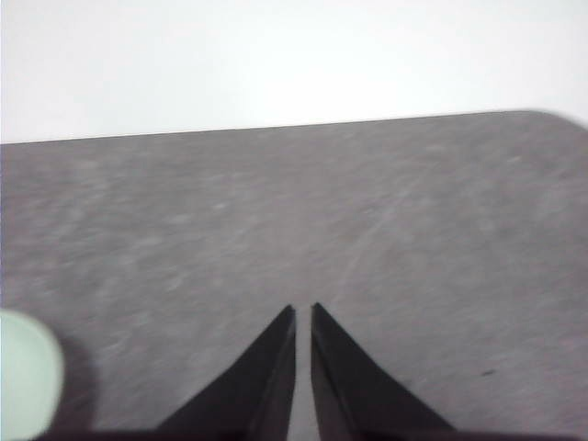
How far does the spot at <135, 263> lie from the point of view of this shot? around 0.374 m
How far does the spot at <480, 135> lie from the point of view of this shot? around 0.611 m
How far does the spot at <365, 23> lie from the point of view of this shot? around 0.599 m
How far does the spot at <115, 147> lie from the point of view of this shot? around 0.640 m
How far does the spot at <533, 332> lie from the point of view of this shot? around 0.286 m
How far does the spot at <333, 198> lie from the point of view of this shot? around 0.466 m
